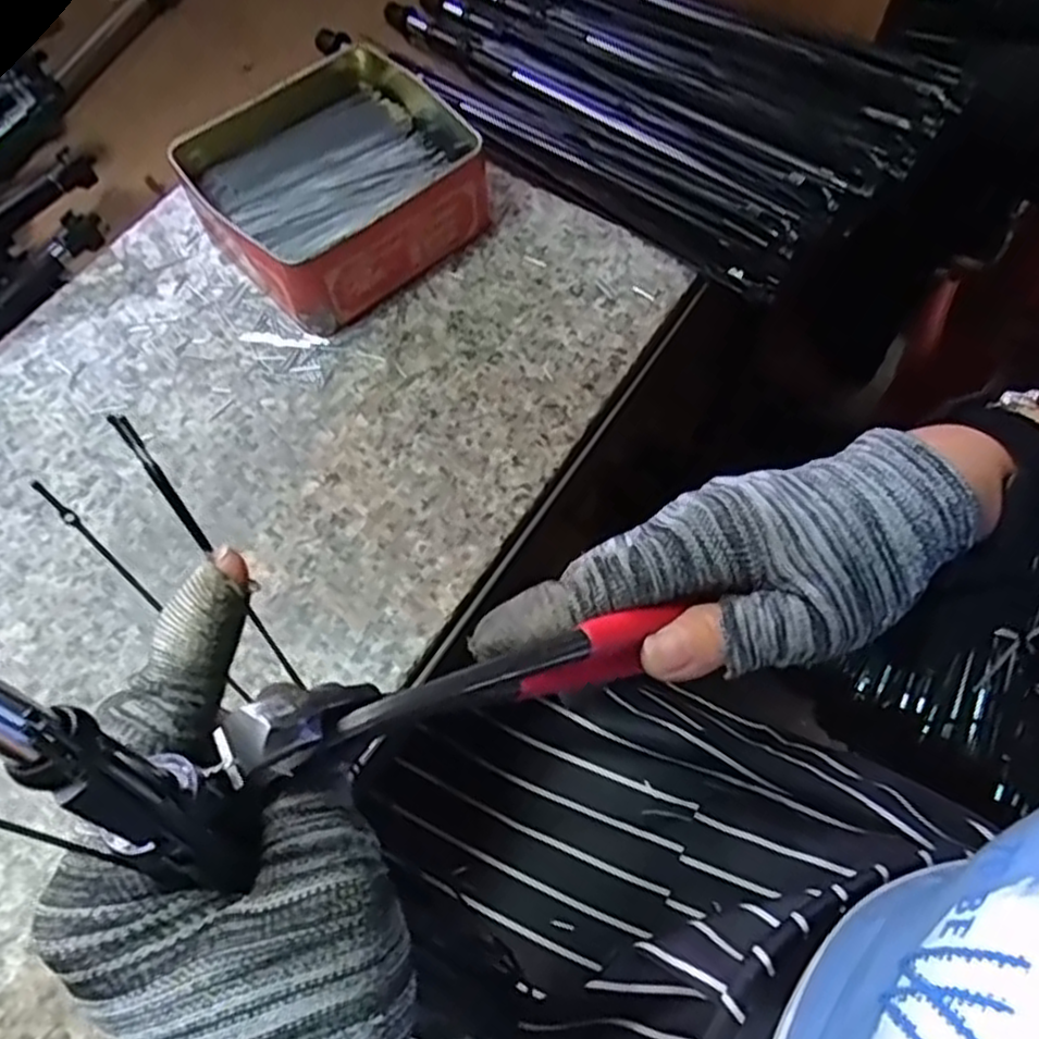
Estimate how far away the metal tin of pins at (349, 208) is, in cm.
40.4
